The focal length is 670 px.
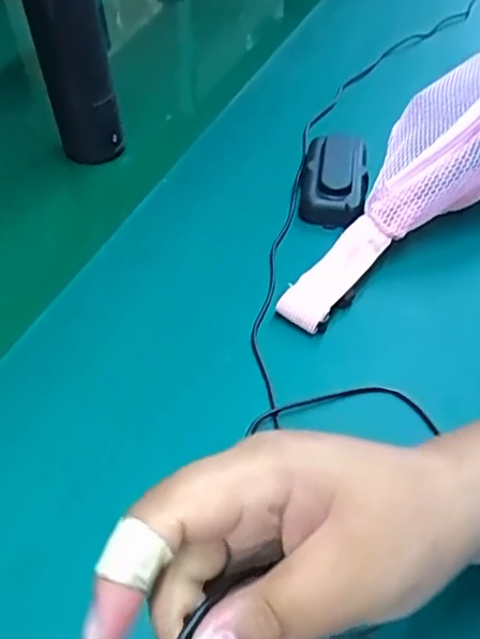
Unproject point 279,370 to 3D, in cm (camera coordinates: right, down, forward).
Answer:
(2.7, 3.6, 46.7)

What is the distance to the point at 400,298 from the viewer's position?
0.49 metres

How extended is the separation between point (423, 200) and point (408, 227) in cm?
2.2

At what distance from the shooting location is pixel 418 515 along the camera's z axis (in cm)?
21.2

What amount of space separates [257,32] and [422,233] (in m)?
1.69

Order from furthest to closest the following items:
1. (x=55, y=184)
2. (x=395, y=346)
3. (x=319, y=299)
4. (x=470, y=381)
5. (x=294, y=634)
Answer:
1. (x=55, y=184)
2. (x=470, y=381)
3. (x=395, y=346)
4. (x=319, y=299)
5. (x=294, y=634)

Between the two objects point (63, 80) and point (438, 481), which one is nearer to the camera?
point (438, 481)

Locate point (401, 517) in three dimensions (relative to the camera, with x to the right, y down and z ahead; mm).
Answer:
(50, 62, 209)

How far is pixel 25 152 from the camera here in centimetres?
98.0

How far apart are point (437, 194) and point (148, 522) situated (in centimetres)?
37.5

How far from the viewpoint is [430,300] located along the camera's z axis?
1.695 ft

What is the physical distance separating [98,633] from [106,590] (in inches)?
0.42

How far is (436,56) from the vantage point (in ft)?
2.94

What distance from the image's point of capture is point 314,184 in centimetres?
51.9

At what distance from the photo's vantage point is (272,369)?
468 millimetres

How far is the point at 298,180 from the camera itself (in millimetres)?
556

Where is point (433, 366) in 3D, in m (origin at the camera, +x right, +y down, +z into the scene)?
(0.151, 0.037, 0.524)

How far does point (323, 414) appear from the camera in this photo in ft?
1.32

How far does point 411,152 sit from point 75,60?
0.27 m

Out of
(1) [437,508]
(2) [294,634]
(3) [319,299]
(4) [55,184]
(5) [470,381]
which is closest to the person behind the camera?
(2) [294,634]

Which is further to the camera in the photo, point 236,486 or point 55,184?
point 55,184

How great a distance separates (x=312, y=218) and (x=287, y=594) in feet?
1.20
